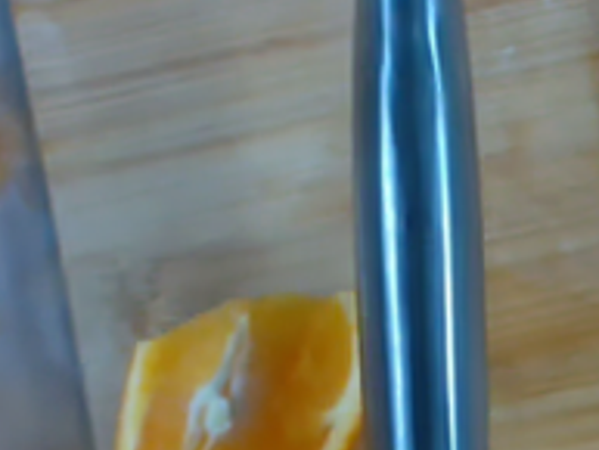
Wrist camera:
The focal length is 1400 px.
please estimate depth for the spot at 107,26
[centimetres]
32.3 centimetres, roughly.
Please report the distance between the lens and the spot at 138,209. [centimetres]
I'd say 31.6 centimetres.
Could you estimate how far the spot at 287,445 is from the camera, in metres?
About 0.280 metres from the camera.
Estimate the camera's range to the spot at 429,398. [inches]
The camera is 6.0 inches from the spot at 429,398.
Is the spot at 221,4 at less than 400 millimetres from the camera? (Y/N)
Y
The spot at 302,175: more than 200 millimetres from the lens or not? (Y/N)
Y
